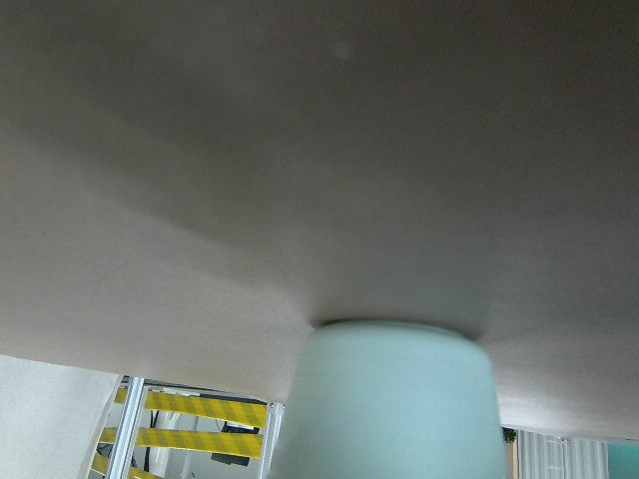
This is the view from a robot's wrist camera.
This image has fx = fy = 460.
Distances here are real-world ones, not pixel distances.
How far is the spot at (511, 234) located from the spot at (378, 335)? Approx. 5.8cm
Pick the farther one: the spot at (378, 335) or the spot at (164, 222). The spot at (378, 335)
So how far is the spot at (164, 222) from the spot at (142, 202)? Approx. 0.8cm
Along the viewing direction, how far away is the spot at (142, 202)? Approx. 7.2cm
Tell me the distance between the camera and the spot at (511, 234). Approx. 6.7cm
